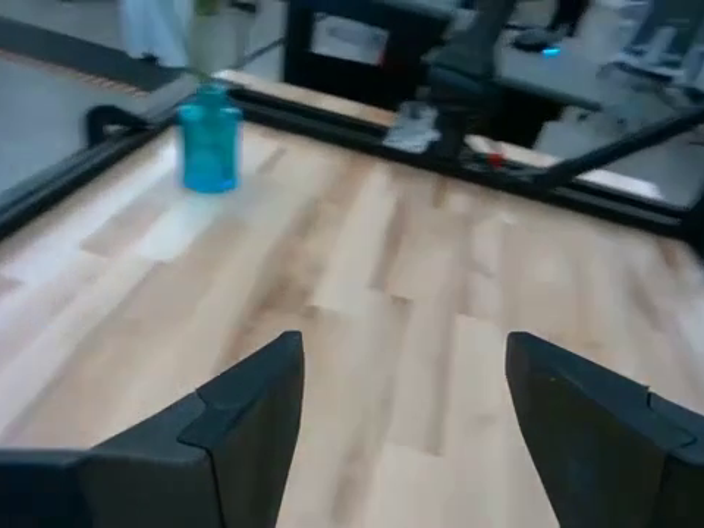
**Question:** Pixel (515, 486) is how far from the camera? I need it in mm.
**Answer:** Maybe 322 millimeters.

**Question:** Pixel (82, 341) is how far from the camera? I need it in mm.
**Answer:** Maybe 356 millimeters.

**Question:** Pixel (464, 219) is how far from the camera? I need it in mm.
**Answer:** Maybe 586 millimeters.

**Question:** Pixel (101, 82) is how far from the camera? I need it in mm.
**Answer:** Maybe 2657 millimeters.

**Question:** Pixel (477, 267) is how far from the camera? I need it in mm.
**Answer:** Maybe 514 millimeters.

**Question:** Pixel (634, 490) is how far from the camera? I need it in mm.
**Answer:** Maybe 63 millimeters.

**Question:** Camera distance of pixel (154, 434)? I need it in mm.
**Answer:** Maybe 61 millimeters.

